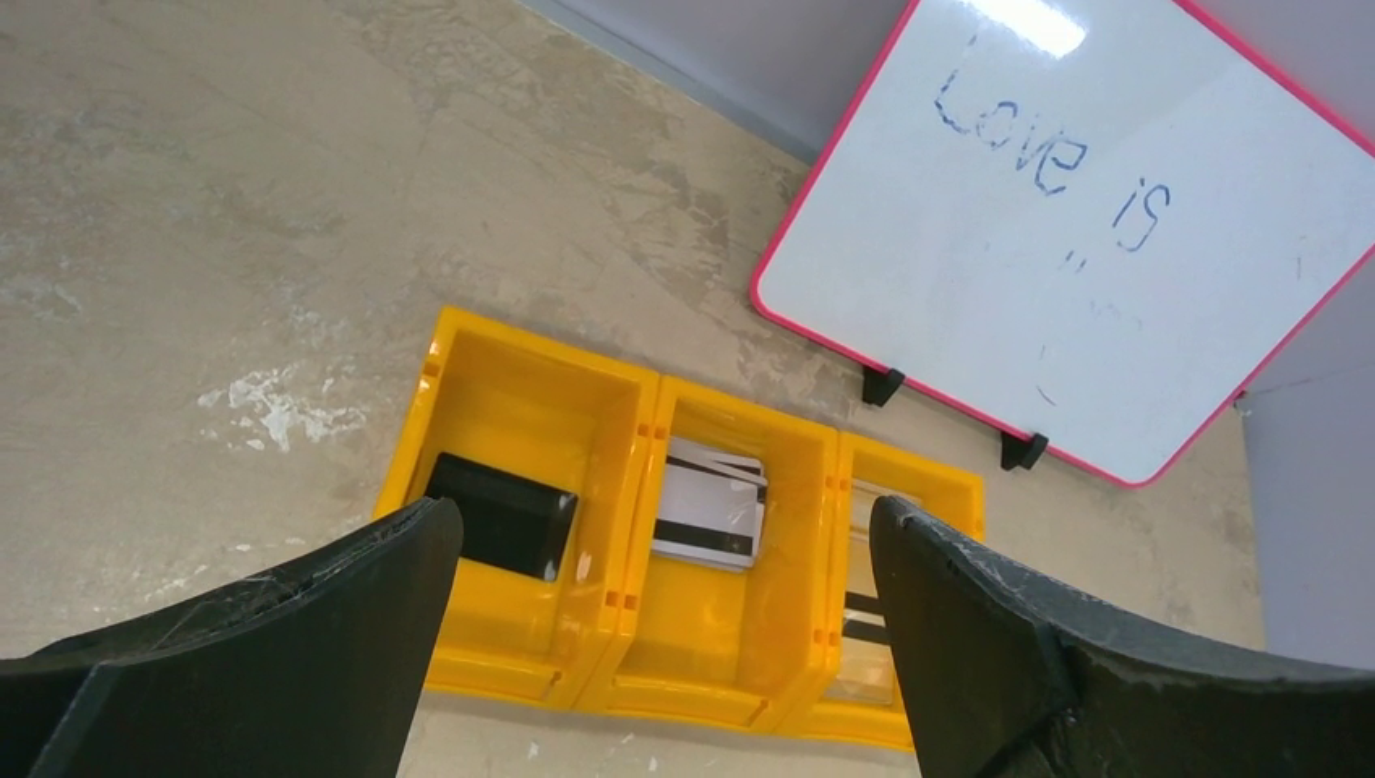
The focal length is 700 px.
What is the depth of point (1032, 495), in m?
0.600
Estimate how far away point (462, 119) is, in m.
0.465
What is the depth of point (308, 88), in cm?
42.6
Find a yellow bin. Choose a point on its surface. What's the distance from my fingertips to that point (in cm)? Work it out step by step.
Where the fingertips would meet: pixel (661, 514), depth ≈ 14.8 cm
Yellow bin: pixel (714, 660), depth ≈ 43.2 cm
Ahead = object depth - fingertip depth = 43.2 - 14.8 = 28.4 cm
Right of the fingertips ≈ 1.8 cm
Down from the fingertips ≈ 13.9 cm
Distance = sqrt(ahead^2 + right^2 + down^2) = sqrt(28.4^2 + 1.8^2 + 13.9^2) = 31.7 cm
